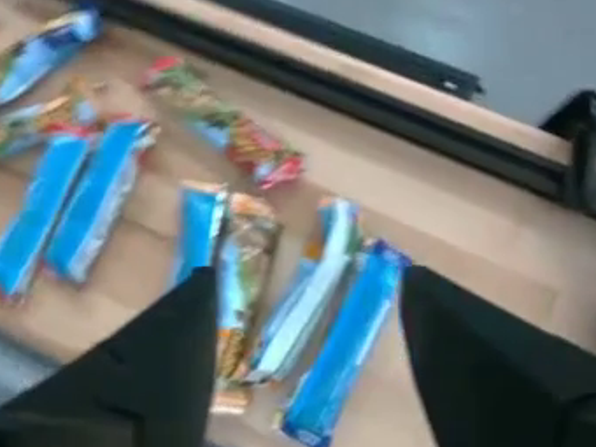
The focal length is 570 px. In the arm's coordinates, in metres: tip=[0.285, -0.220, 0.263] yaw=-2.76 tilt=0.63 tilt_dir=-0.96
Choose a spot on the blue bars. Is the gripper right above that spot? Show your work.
Blue bars: at (333, 333)
Where the gripper would land: (353, 331)
Error right in the picture: about -0.012 m
Error up in the picture: about -0.001 m
Picture right, in the arm's axes = (cos(yaw), sin(yaw)) = (cos(-2.76), sin(-2.76)) = (-0.928, -0.372)
Picture up, in the arm's axes = (-sin(yaw), cos(yaw)) = (0.372, -0.928)
Move = error right * picture right + error up * picture up = -0.012 * (-0.928, -0.372) + (-0.001) * (0.372, -0.928) = (0.011, 0.005) m
Target = tip + move = (0.285, -0.220) + (0.011, 0.005) = (0.296, -0.215) m
Distance to move = sqrt(0.011^2 + 0.005^2) = 0.012 m
Lined up (within 0.02 m)? 0.012 < 0.02, so yes
